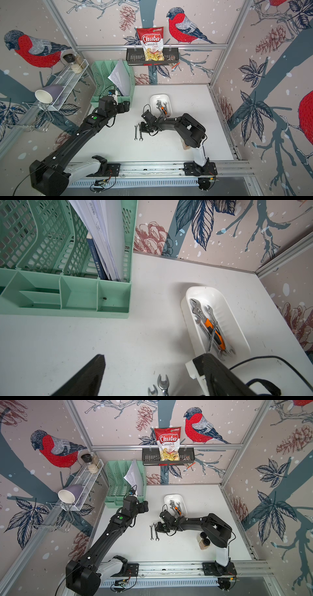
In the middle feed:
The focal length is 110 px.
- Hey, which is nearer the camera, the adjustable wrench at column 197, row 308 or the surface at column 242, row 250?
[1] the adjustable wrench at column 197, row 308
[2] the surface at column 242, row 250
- [1] the adjustable wrench at column 197, row 308
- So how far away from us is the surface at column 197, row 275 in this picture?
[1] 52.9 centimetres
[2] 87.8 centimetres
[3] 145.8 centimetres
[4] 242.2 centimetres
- [1] 52.9 centimetres
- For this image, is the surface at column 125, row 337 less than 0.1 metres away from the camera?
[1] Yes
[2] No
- [2] No
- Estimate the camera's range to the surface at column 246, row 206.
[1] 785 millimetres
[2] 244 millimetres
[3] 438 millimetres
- [3] 438 millimetres
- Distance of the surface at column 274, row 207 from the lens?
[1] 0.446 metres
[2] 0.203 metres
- [1] 0.446 metres
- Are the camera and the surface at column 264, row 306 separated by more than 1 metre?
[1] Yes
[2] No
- [2] No
